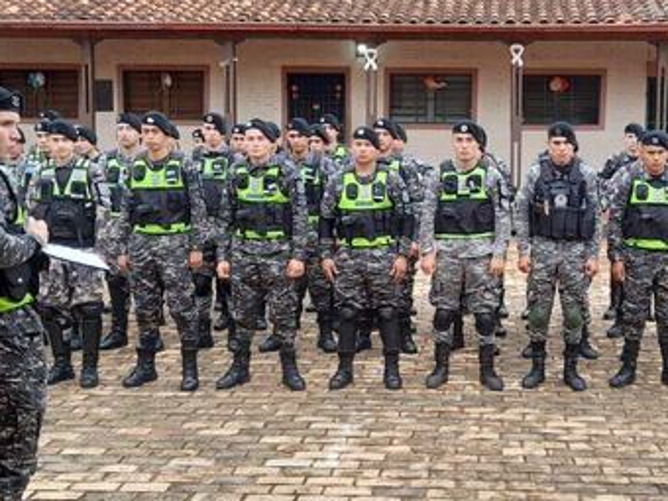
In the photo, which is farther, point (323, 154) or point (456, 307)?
point (323, 154)

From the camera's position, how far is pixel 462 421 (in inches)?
236

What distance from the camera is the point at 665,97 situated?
16.3m

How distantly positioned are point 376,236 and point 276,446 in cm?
196

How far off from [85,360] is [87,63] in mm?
11630

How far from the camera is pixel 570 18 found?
16.2 m

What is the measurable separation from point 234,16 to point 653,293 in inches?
463

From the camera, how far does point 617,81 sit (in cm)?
1777

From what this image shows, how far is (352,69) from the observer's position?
18518mm

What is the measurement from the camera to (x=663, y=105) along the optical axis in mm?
15017

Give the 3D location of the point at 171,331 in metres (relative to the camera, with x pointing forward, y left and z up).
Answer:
(9.04, 1.46, -0.74)

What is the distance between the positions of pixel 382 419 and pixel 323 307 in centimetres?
242

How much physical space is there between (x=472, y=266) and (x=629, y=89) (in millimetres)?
12199

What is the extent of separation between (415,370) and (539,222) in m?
1.48

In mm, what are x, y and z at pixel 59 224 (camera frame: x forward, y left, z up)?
(7598, 2058, 194)

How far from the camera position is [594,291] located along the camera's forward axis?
437 inches

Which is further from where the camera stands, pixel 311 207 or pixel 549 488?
pixel 311 207

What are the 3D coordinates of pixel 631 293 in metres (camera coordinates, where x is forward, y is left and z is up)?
(6.88, -2.18, -0.32)

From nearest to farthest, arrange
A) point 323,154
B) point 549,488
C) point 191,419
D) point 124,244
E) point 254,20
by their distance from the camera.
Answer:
1. point 549,488
2. point 191,419
3. point 124,244
4. point 323,154
5. point 254,20

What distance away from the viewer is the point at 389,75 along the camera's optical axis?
18520 mm

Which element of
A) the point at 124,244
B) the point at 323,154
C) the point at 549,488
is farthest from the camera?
the point at 323,154

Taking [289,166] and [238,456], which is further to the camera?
[289,166]

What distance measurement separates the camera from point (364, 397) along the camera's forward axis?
6597 millimetres
